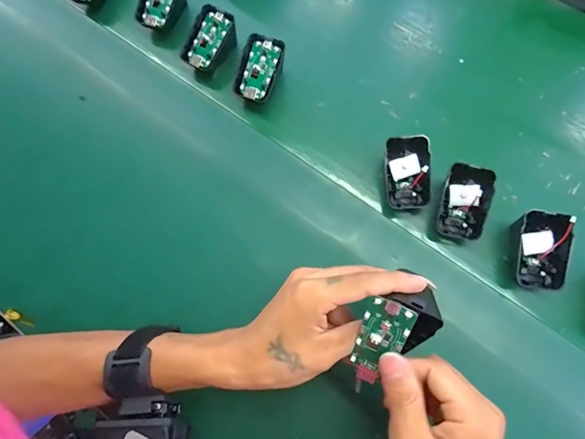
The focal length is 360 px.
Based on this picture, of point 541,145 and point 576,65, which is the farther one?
point 576,65

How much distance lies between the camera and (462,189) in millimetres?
350

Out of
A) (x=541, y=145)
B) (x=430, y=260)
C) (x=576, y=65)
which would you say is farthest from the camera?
(x=576, y=65)

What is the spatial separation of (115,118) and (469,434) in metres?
0.46

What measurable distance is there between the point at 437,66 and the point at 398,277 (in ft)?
0.97

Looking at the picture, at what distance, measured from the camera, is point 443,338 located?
32.1cm

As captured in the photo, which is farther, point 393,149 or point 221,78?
point 221,78

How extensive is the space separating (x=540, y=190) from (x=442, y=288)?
155 millimetres

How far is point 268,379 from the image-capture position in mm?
258

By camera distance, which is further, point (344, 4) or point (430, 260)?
point (344, 4)

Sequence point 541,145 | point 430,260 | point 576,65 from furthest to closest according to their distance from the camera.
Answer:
1. point 576,65
2. point 541,145
3. point 430,260

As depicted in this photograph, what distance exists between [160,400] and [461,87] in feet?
1.41

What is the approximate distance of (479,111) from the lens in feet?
1.30

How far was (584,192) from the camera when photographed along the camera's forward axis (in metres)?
0.36

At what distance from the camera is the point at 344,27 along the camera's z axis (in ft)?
1.45

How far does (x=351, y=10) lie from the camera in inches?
17.78

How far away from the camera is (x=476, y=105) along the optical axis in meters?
0.40

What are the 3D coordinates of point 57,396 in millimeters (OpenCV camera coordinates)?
(-173, 131, 276)

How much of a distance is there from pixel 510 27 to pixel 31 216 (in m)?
0.63

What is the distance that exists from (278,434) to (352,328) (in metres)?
0.13

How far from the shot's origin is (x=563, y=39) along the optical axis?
0.44 meters

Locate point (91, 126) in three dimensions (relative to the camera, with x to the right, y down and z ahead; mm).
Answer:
(-235, -109, 435)

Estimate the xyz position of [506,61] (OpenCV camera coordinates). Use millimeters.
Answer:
(254, -188, 421)
